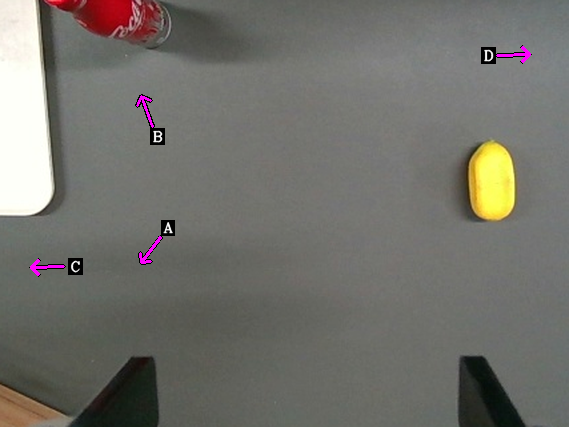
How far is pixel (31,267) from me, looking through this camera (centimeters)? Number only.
63.9

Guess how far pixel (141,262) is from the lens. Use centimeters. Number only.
62.6

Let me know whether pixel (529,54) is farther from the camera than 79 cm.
No

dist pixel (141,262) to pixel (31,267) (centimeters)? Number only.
13.2

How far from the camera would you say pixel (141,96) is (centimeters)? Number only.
58.6

